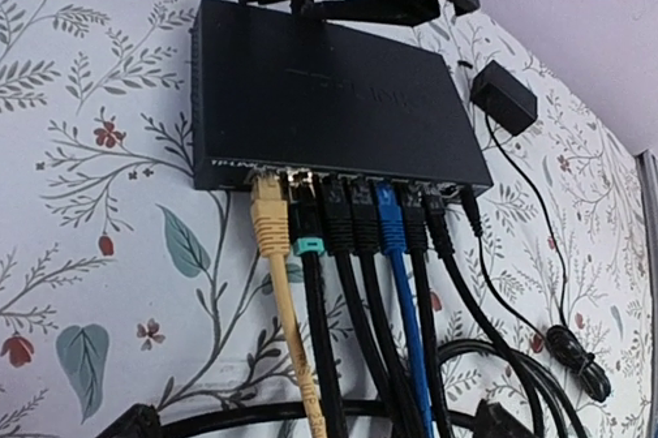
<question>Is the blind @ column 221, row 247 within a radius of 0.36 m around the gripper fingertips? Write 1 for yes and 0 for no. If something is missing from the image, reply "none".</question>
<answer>none</answer>
